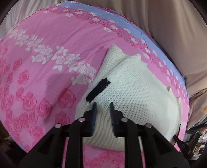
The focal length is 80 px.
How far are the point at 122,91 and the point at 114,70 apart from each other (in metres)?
0.05

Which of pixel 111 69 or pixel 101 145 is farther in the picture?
pixel 111 69

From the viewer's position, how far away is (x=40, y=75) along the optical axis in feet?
0.44

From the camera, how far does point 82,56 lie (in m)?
0.19

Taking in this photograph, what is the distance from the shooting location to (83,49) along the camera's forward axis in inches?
7.64

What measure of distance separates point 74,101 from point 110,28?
1.055 feet

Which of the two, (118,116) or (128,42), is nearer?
(118,116)

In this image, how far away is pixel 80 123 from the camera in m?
0.07

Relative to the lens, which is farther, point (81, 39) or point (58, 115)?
point (81, 39)

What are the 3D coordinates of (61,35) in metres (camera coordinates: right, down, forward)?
(-0.130, -0.153, 0.184)

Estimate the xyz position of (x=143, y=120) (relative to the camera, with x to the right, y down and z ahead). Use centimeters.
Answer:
(8.6, 7.8, 14.0)

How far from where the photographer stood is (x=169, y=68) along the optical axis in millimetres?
396

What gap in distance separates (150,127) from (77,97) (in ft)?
0.45

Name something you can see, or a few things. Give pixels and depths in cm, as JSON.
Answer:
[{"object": "white knit sweater", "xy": [132, 95], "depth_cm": 15.7}]

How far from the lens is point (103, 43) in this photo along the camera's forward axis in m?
0.23

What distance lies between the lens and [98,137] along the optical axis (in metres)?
0.11

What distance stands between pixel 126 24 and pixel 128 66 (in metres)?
0.36

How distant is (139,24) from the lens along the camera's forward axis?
1.404 ft
